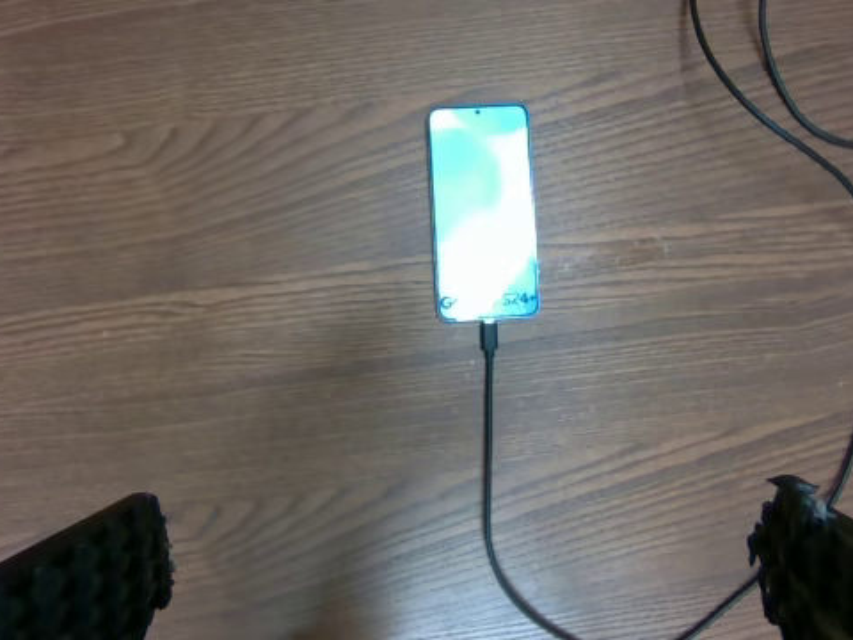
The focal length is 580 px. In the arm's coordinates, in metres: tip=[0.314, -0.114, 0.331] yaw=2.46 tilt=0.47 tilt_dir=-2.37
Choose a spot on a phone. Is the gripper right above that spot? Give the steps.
Phone: pixel (486, 214)
Where the gripper would land: (417, 371)
Offset right in the image ~ 0.049 m
Offset up in the image ~ 0.116 m
Image right, in the arm's axes = (cos(yaw), sin(yaw)) = (cos(2.46), sin(2.46)) = (-0.777, 0.630)
Image up, in the arm's axes = (-sin(yaw), cos(yaw)) = (-0.630, -0.777)
Move = offset right * image right + offset up * image up = 0.049 * (-0.777, 0.630) + 0.116 * (-0.630, -0.777) = (-0.111, -0.059) m
Goal = tip + move = (0.314, -0.114) + (-0.111, -0.059) = (0.203, -0.173) m
Length of the move = sqrt((-0.111)**2 + (-0.059)**2) = 0.126 m
Lined up (within 0.02 m)? 0.126 >= 0.02, so no
